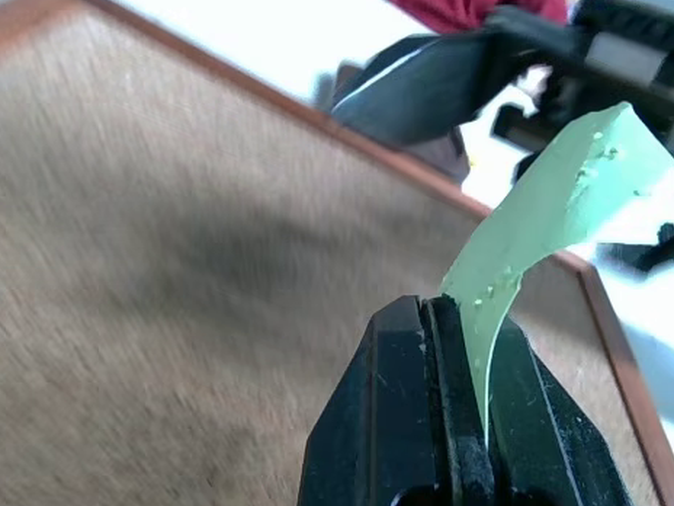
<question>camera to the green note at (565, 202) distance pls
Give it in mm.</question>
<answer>74 millimetres</answer>
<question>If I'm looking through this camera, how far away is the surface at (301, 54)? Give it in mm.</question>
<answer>359 millimetres</answer>
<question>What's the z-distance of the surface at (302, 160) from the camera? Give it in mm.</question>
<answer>255 millimetres</answer>
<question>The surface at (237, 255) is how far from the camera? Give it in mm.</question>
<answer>189 millimetres</answer>
